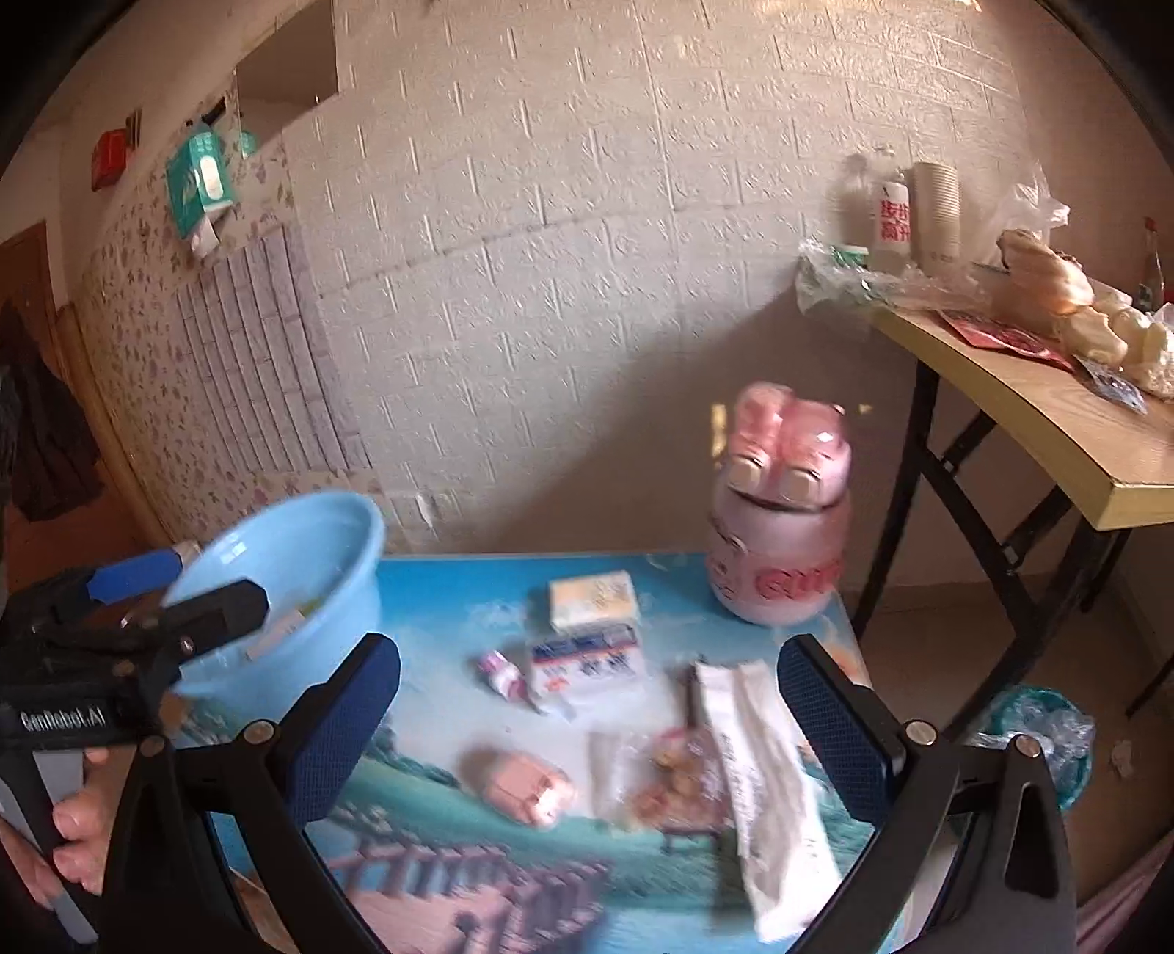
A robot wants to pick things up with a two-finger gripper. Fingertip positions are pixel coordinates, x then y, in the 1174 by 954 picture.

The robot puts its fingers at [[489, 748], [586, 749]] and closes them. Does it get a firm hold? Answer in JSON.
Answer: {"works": false, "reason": "slips"}

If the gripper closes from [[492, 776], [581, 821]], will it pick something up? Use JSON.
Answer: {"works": true}

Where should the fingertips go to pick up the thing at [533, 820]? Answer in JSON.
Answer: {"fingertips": [[482, 798], [586, 799]]}

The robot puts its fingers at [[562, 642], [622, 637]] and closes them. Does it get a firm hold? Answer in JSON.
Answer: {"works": false, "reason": "too_narrow"}

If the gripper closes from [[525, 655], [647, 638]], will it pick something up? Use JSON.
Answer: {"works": true}

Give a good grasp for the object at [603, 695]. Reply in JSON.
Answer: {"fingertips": [[525, 671], [651, 663]]}

